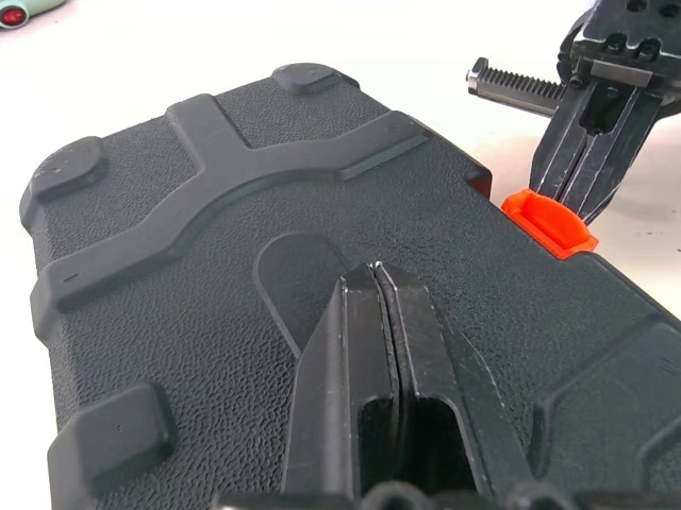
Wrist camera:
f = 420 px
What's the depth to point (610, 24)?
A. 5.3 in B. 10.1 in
A. 5.3 in
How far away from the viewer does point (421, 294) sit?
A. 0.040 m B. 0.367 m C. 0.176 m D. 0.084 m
D. 0.084 m
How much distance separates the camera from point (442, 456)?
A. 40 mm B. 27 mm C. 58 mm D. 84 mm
C. 58 mm
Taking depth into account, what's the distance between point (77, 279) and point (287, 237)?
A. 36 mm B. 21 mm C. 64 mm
C. 64 mm
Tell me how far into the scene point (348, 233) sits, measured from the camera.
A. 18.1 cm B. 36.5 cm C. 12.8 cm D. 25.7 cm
C. 12.8 cm
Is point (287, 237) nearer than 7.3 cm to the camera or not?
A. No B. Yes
A. No
